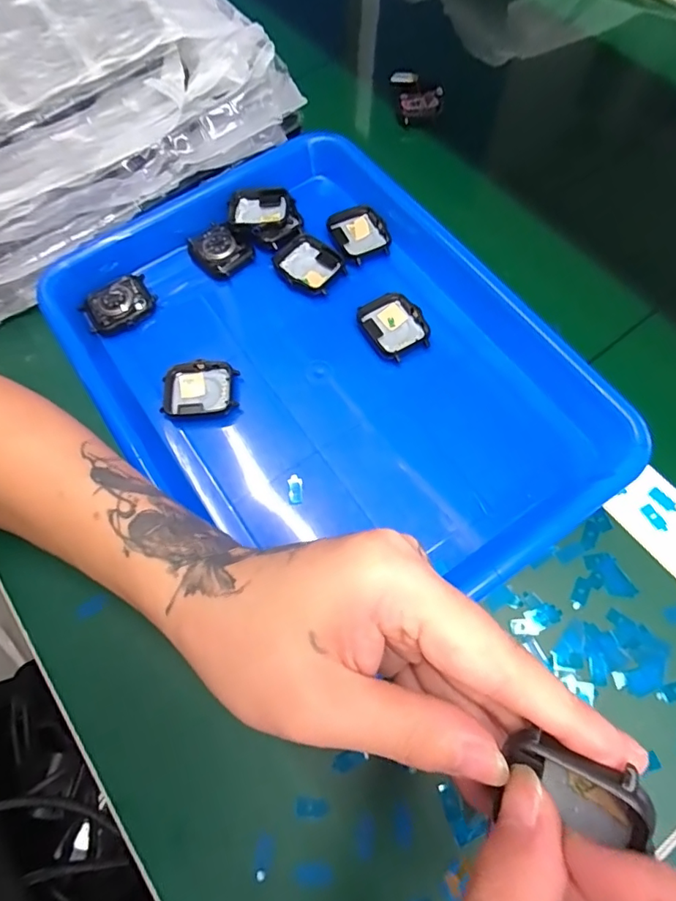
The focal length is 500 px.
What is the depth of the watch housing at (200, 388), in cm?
32.2
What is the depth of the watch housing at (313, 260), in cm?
35.3
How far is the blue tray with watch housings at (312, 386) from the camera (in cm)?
31.9
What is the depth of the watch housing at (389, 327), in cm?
33.4
